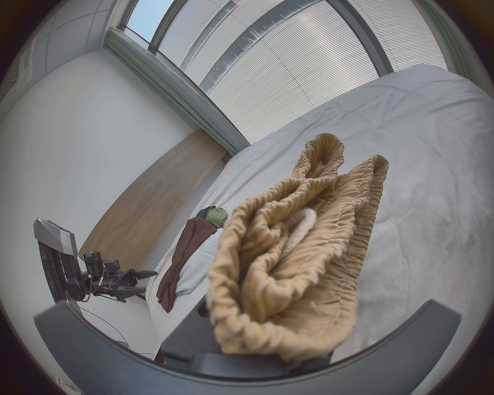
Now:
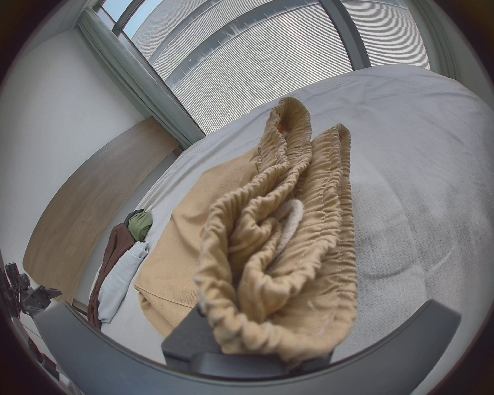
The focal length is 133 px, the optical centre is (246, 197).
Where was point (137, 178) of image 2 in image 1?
[195, 182]
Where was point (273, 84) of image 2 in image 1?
[308, 95]
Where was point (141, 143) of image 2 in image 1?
[195, 152]
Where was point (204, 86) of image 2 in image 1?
[247, 100]
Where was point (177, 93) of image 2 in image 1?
[222, 107]
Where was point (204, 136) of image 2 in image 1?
[249, 144]
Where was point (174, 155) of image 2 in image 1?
[223, 162]
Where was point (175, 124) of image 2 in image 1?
[223, 135]
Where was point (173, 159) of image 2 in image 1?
[222, 165]
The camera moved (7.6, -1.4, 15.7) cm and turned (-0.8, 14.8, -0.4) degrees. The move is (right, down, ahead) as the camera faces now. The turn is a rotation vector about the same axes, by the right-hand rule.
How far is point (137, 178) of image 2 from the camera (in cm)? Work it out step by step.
Match in image 1: (195, 182)
Lens distortion: too large to triangulate
Depth ≈ 78.2 cm
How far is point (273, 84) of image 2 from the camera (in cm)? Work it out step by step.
Match in image 1: (308, 95)
Lens distortion: too large to triangulate
Depth ≈ 75.1 cm
